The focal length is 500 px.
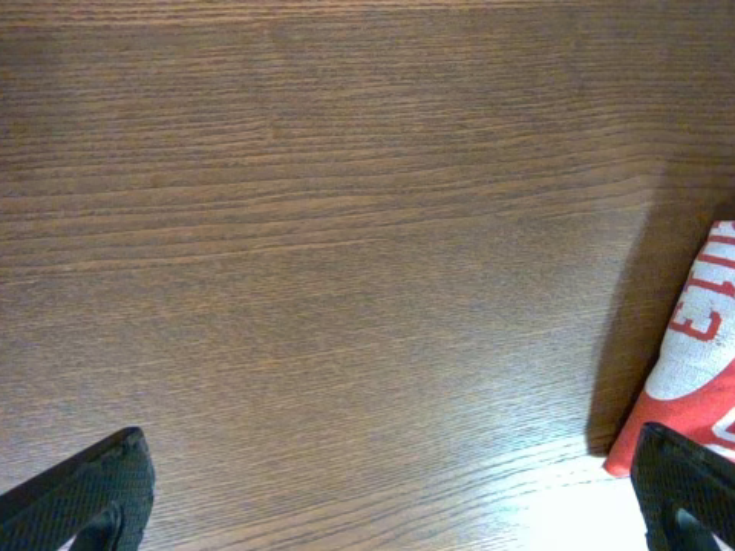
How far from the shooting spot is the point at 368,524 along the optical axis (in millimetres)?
268

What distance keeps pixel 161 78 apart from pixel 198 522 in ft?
0.70

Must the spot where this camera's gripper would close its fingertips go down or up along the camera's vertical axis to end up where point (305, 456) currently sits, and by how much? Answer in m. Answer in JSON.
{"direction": "down", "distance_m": 0.059}

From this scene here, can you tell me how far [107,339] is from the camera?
235 millimetres

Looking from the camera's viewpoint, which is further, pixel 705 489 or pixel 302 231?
pixel 302 231

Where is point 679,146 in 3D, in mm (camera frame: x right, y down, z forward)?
(172, -71, 262)

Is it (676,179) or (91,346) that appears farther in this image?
(676,179)

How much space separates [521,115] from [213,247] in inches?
6.48

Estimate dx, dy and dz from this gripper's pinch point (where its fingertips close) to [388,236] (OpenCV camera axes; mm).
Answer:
(6, -53, 152)

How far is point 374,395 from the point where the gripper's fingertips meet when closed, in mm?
165

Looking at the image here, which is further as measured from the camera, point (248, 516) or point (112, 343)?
point (248, 516)

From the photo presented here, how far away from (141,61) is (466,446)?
0.25 meters

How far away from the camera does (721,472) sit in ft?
0.23

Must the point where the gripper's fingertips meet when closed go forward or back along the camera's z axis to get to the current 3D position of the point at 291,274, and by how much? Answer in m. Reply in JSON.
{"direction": "forward", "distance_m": 0.148}

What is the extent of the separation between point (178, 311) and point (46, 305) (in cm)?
5.6

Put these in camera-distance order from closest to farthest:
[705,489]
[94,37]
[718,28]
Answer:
[705,489] → [94,37] → [718,28]

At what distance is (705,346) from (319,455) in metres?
0.21

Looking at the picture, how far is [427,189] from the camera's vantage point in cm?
24.6

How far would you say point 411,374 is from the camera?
259 millimetres

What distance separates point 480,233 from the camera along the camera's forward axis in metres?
0.25

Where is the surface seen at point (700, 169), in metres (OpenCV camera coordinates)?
(0.187, -0.060, 0.266)

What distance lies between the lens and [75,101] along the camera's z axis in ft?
0.72

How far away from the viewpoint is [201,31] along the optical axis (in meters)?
0.22

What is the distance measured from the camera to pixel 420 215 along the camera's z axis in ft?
0.81

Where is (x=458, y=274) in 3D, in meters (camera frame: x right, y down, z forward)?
(0.047, 0.000, 0.255)

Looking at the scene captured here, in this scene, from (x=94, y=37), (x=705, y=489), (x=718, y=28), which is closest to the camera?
(x=705, y=489)

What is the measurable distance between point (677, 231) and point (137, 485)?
287 millimetres
